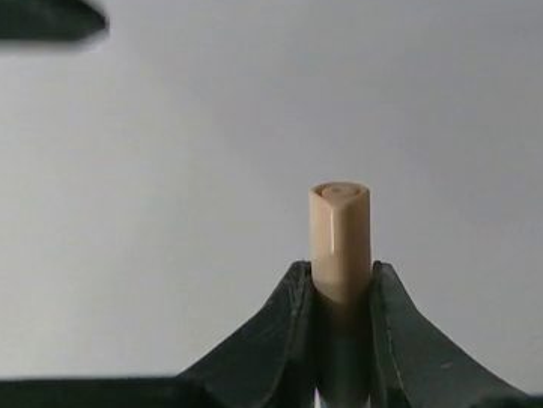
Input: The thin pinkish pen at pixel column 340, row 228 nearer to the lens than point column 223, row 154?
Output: yes
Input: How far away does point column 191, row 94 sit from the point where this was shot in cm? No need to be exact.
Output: 56 cm
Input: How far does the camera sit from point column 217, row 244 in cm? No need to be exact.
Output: 59 cm
